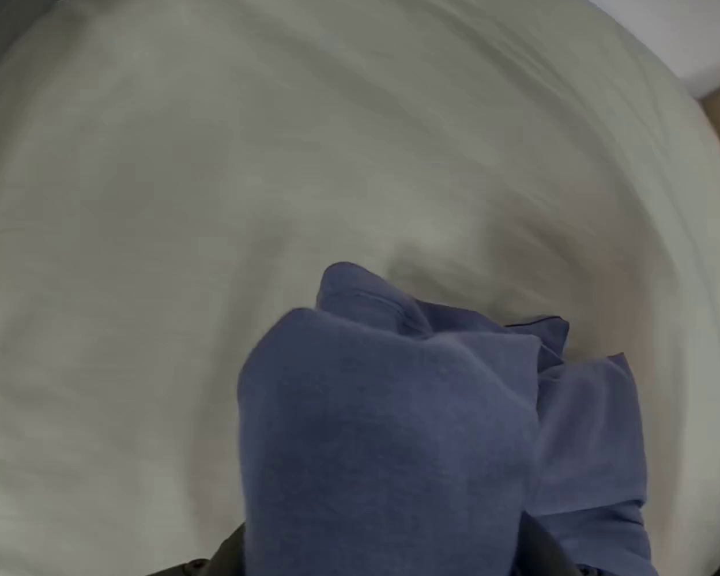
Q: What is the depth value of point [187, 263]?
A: 14.5 cm
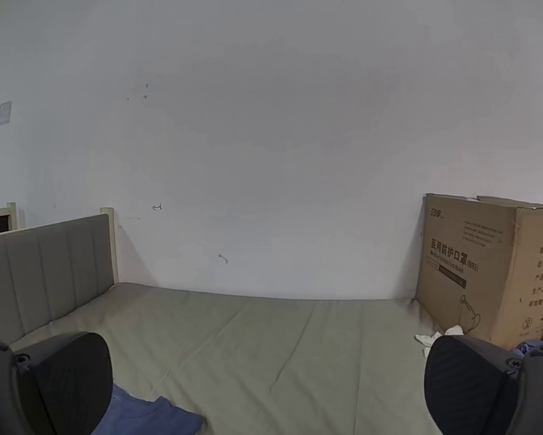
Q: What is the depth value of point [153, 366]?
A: 69.4 cm
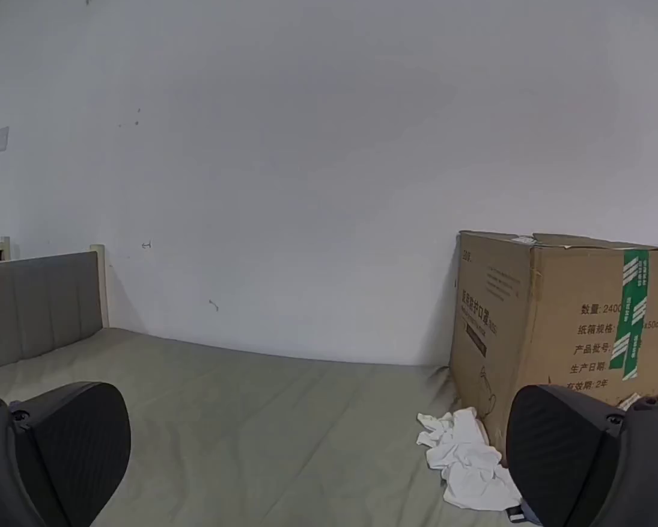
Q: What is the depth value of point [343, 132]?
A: 116.9 cm
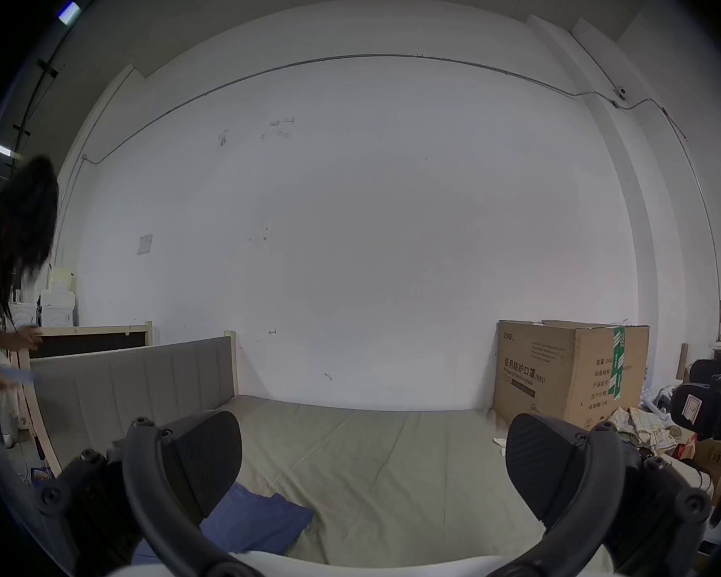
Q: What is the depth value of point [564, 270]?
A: 110.5 cm
